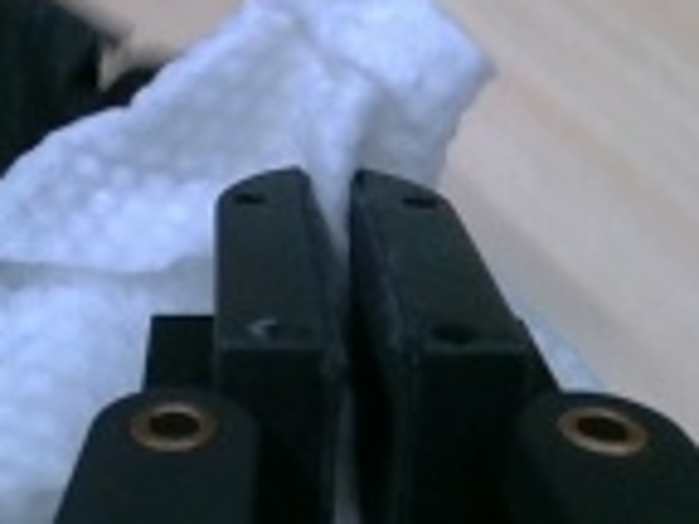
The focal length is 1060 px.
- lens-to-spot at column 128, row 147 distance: 9.4 cm
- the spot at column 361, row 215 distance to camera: 9.2 cm
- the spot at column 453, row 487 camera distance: 7.5 cm
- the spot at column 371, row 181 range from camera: 9.8 cm
